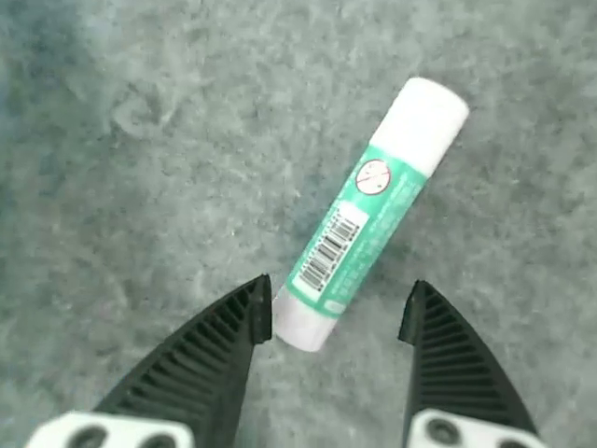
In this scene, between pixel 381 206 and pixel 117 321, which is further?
pixel 117 321

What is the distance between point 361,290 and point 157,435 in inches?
3.16

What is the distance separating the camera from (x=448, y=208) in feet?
0.45

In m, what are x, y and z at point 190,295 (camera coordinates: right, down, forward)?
(-0.039, 0.023, 0.139)

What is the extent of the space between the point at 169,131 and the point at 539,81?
11.8 centimetres

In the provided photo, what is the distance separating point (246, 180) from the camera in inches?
5.34

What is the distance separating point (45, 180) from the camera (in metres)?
0.14

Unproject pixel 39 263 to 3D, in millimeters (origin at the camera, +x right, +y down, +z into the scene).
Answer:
(-88, 13, 139)

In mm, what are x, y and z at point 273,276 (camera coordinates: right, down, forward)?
(-11, 17, 138)

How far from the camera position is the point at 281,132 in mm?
134

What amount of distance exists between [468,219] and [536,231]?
2.2cm

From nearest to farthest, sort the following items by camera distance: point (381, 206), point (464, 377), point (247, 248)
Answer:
point (464, 377), point (381, 206), point (247, 248)

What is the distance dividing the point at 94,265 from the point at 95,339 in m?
0.03

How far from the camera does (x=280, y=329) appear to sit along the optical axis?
12.3 cm

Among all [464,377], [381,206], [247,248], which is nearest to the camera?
[464,377]

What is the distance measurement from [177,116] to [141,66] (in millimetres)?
19

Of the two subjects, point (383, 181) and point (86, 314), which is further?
point (86, 314)

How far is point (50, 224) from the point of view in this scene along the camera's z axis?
137 millimetres

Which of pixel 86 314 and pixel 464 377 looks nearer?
pixel 464 377

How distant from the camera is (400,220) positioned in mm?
123

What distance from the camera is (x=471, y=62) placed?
0.13 m

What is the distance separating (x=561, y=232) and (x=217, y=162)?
113 mm

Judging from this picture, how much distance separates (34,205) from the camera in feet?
0.45
